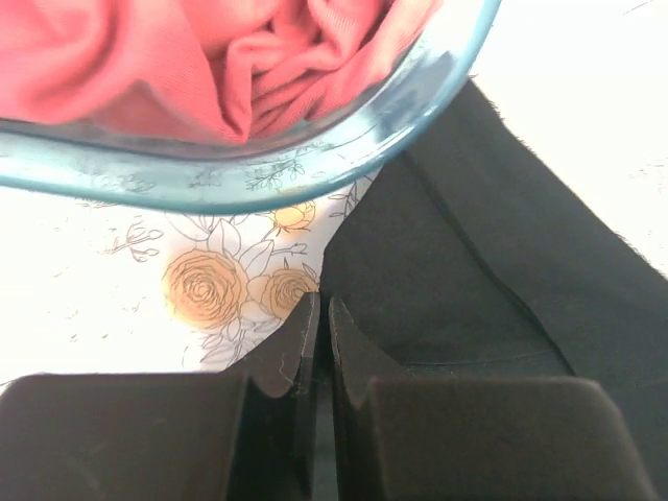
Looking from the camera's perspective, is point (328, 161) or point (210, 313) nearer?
point (328, 161)

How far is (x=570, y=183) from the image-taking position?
0.197 metres

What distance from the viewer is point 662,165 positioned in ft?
0.653

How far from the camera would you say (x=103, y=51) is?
0.091 meters

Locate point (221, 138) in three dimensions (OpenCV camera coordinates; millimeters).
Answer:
(-29, -32, 113)

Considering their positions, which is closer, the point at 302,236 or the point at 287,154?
the point at 287,154

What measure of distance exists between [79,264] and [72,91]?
113 millimetres

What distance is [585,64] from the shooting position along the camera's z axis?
0.186 metres

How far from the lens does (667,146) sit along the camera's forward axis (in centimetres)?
19.7

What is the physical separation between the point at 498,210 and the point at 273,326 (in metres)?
0.121

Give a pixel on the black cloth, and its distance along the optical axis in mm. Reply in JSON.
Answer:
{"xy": [470, 283], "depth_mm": 200}

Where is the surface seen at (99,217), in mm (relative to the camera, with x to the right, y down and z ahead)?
(-101, -16, 181)

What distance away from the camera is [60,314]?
18.8cm

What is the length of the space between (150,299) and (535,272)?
0.185 meters

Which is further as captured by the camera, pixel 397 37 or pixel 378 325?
pixel 378 325

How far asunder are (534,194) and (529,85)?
50 mm

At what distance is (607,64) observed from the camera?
18.7 centimetres

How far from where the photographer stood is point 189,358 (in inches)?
7.77
